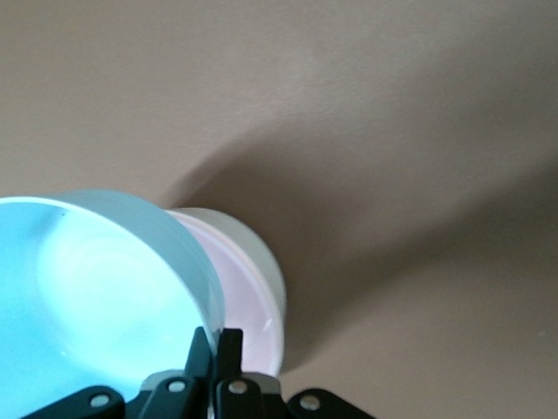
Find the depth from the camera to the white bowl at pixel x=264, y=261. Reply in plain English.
Around 23.3cm.
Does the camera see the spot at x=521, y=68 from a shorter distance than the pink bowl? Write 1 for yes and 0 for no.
1
